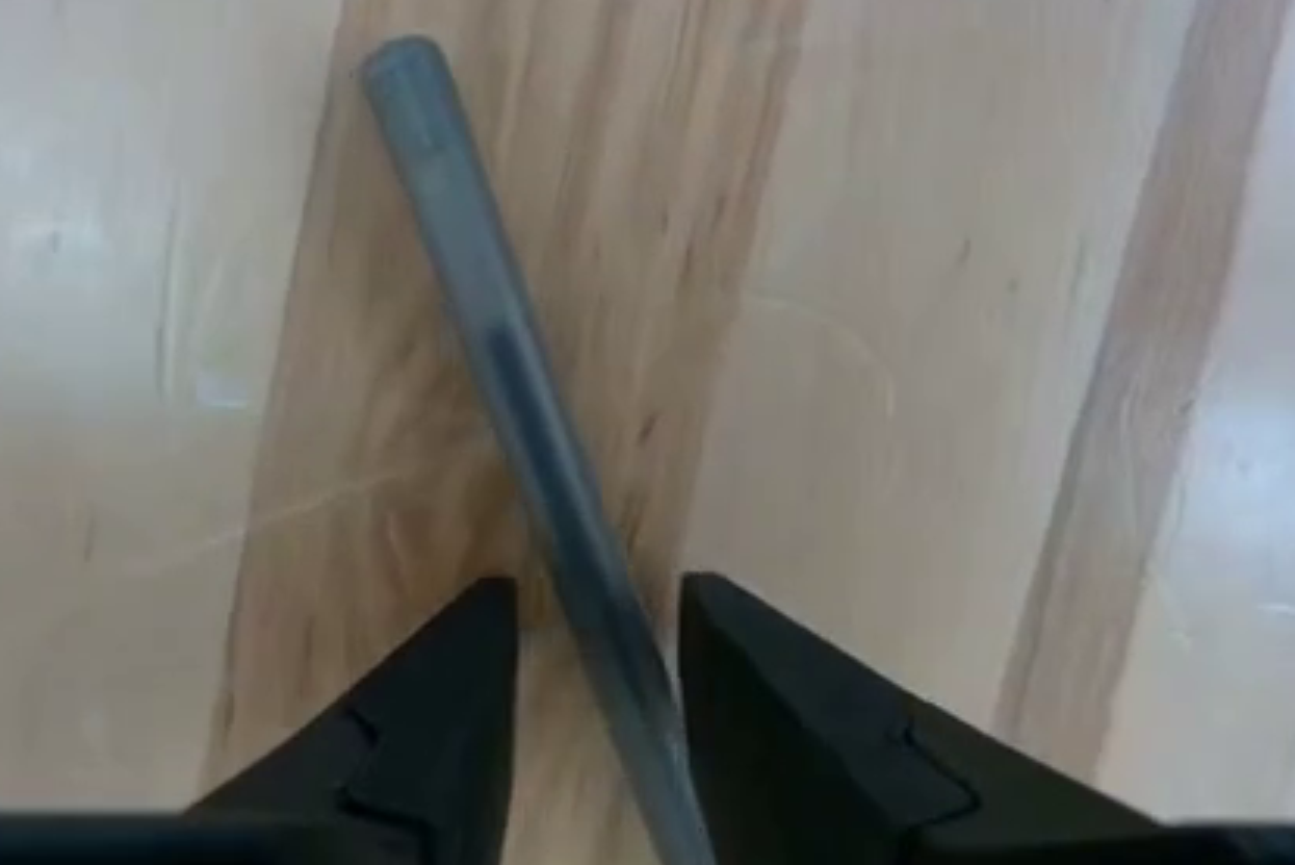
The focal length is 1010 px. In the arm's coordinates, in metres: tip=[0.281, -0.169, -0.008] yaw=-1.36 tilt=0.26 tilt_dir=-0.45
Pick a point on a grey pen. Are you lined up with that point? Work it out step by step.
Grey pen: pixel (503, 376)
Going straight down, the gripper lands at: (603, 626)
Offset right in the picture ≈ -0.012 m
Offset up in the picture ≈ 0.027 m
Picture right, in the arm's axes = (cos(yaw), sin(yaw)) = (cos(-1.36), sin(-1.36)) = (0.209, -0.978)
Picture up, in the arm's axes = (-sin(yaw), cos(yaw)) = (0.978, 0.209)
Move = offset right · picture right + offset up · picture up = -0.012 · (0.209, -0.978) + 0.027 · (0.978, 0.209) = (0.024, 0.017) m
Target = tip + move = (0.281, -0.169) + (0.024, 0.017) = (0.305, -0.152) m
Distance to move = √(0.024² + 0.017²) = 0.029 m
Lined up (within 0.02 m)? 0.029 ≥ 0.02, so no
